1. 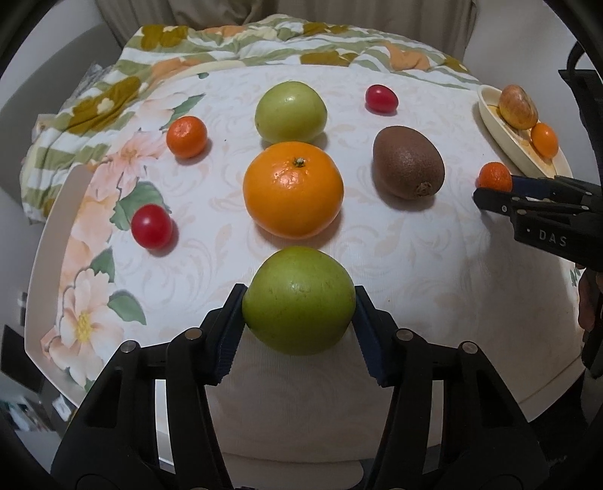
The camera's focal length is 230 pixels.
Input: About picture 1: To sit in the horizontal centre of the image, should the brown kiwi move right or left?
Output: Left
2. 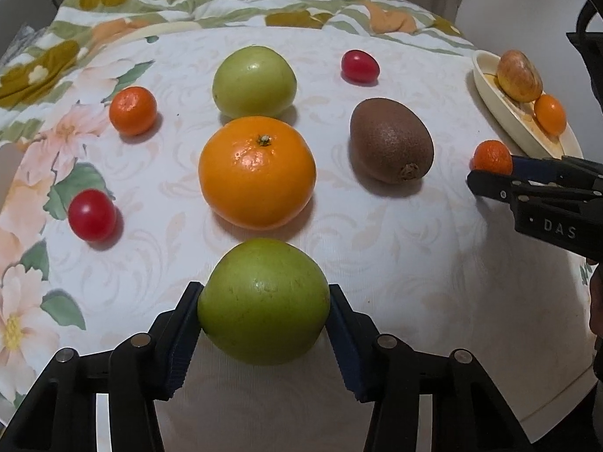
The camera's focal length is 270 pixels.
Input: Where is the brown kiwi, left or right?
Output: Right
